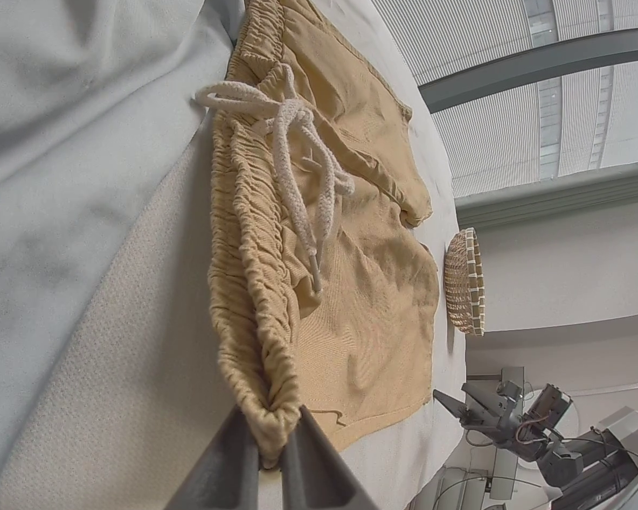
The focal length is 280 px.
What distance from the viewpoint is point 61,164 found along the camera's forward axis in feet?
0.174

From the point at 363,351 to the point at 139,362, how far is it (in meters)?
0.184

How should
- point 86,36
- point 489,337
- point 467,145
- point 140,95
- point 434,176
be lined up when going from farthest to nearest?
point 489,337 > point 467,145 > point 434,176 > point 140,95 > point 86,36

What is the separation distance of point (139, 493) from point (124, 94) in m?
0.154

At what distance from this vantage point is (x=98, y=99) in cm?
6.6

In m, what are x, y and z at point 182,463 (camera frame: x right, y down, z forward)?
(-0.054, 0.090, 0.091)

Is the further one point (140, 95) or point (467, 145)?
point (467, 145)

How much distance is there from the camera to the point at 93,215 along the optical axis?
0.062 metres

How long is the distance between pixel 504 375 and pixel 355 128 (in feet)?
7.957

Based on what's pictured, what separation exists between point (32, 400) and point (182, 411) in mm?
64

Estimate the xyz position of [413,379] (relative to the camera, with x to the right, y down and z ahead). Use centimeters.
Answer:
(13.0, 16.3, 35.1)

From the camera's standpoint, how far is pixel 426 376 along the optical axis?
0.402 meters

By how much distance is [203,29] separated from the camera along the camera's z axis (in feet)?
0.406

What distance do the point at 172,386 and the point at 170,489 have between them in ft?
0.155

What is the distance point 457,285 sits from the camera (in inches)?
24.27

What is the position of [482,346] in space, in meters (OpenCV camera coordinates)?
(1.327, 0.712, 2.074)

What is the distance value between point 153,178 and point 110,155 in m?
0.020

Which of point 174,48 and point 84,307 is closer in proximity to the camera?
point 84,307

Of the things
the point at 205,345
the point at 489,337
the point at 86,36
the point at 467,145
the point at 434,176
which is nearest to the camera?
the point at 86,36

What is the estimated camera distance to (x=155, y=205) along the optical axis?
0.329 ft

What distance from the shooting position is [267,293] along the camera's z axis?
0.286 ft

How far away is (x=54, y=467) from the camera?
5.0 centimetres

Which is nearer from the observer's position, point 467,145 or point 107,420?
point 107,420
